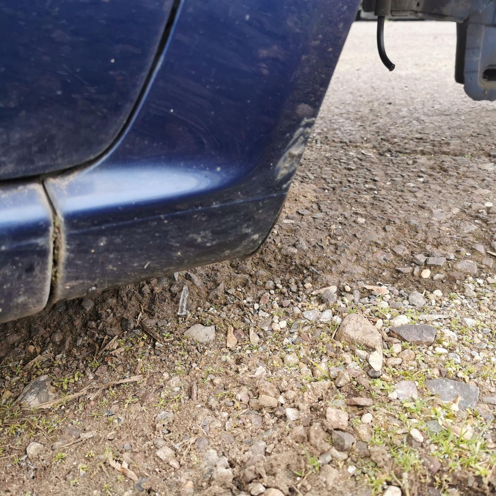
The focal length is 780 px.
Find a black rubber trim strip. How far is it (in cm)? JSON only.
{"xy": [461, 51], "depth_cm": 116.9}
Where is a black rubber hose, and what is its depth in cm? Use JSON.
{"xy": [381, 44], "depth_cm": 114.7}
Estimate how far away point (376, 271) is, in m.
1.08
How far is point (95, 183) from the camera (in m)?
0.79
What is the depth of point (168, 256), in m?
0.84
